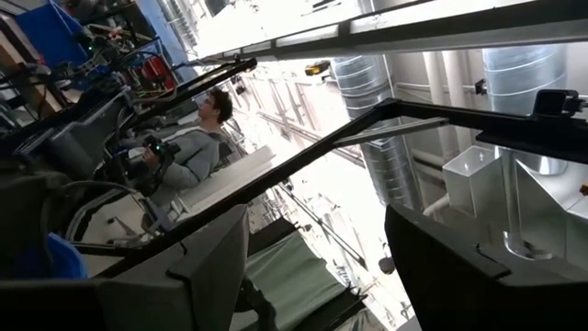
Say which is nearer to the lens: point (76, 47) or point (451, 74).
Point (76, 47)
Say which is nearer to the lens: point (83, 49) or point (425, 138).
Point (83, 49)
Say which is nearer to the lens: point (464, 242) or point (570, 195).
Point (464, 242)
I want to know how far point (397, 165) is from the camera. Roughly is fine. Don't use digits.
Two hundred eighty-six centimetres
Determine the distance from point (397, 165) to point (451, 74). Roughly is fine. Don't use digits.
One hundred eight centimetres
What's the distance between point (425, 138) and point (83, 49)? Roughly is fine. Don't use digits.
Two hundred sixty centimetres
